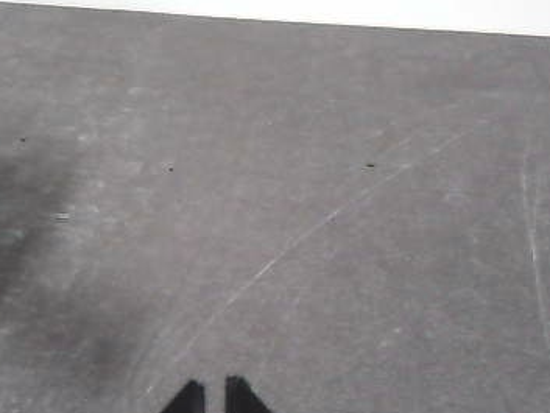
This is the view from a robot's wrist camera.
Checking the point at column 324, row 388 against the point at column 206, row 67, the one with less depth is the point at column 324, row 388.
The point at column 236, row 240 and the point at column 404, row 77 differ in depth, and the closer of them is the point at column 236, row 240.
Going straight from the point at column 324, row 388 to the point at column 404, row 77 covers 357 mm.
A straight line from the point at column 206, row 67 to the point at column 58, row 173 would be 199 mm long.
